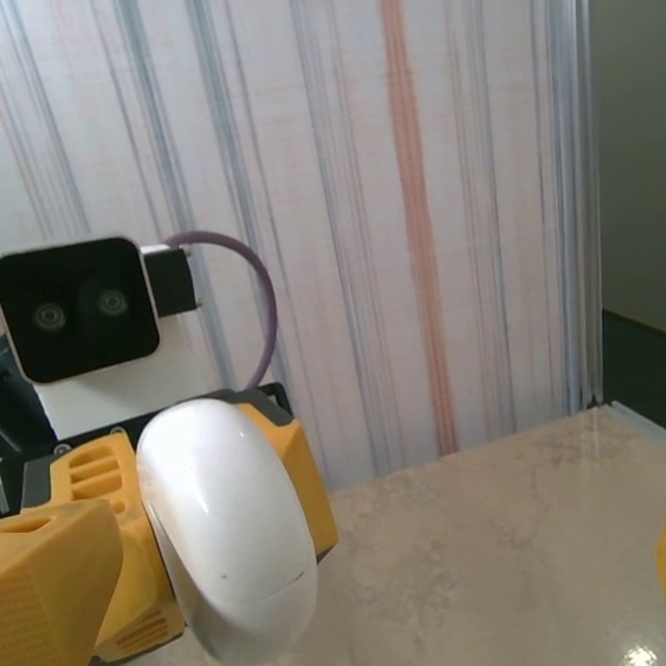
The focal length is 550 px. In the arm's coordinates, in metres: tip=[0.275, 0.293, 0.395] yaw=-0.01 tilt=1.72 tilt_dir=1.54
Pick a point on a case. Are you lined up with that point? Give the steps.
Case: at (228, 541)
Spot straight below the gripper: below the picture
Error right in the picture ≈ -0.025 m
Error up in the picture ≈ -0.006 m (measured parallel to the ground, though from here the point appears above the landing spot)
Picture right, in the arm's axes = (cos(yaw), sin(yaw)) = (cos(-0.01), sin(-0.01)) = (1.000, -0.010)
Picture up, in the arm's axes = (-sin(yaw), cos(yaw)) = (0.010, 1.000)
Move = error right * picture right + error up * picture up = -0.025 * (1.000, -0.010) + (-0.006) * (0.010, 1.000) = (-0.025, -0.006) m
Target = tip + move = (0.275, 0.293) + (-0.025, -0.006) = (0.250, 0.287) m
Distance to move = sqrt((-0.025)^2 + (-0.006)^2) = 0.026 m
Lined up (within 0.02 m)? 0.026 >= 0.02, so no
